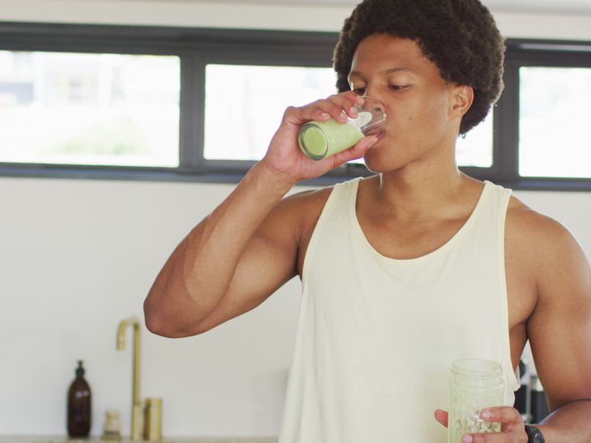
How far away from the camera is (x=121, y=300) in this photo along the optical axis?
109 inches

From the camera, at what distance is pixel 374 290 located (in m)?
1.21

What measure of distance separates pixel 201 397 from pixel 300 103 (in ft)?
3.40

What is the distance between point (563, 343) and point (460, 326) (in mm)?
154

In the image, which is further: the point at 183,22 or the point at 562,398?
the point at 183,22

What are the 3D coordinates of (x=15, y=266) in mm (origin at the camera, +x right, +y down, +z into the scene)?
(-908, 147, 2747)

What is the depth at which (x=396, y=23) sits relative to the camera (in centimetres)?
126

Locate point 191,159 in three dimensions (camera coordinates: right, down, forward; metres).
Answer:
(-0.35, -0.21, 2.86)

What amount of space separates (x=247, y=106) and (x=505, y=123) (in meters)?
0.89

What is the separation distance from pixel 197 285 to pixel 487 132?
1.99 m

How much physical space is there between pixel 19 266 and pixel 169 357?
0.57 metres

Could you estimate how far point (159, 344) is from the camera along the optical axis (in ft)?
9.04

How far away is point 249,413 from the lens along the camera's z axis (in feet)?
9.14

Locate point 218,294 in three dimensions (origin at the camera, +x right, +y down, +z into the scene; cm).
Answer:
(-11, 11, 124)

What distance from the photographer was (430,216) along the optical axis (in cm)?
129

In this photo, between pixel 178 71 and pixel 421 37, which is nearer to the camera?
pixel 421 37

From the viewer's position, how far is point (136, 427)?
8.75 ft

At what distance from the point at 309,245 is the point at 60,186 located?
1678 mm

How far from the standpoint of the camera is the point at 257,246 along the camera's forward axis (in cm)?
133

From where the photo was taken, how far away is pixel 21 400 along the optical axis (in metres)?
2.73

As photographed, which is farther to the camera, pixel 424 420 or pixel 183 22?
pixel 183 22
